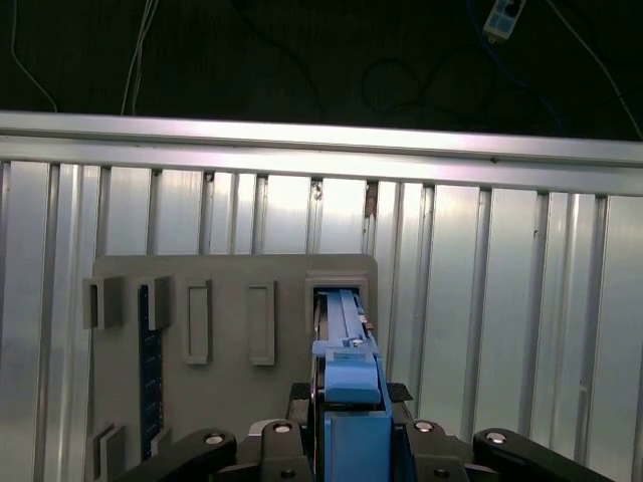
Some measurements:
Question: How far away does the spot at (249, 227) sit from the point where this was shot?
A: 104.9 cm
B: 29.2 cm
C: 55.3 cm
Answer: B

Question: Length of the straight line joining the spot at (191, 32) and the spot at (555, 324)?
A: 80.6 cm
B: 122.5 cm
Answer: B

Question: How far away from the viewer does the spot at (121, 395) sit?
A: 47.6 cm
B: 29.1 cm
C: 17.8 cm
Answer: B

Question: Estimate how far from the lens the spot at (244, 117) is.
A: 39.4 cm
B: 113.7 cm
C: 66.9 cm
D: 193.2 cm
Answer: B

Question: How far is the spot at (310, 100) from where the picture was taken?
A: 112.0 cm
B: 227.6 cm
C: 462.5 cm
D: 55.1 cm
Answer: A

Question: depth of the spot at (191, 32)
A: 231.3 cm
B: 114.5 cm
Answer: B

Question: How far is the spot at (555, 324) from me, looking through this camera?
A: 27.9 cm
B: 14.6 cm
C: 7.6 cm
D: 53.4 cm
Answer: A

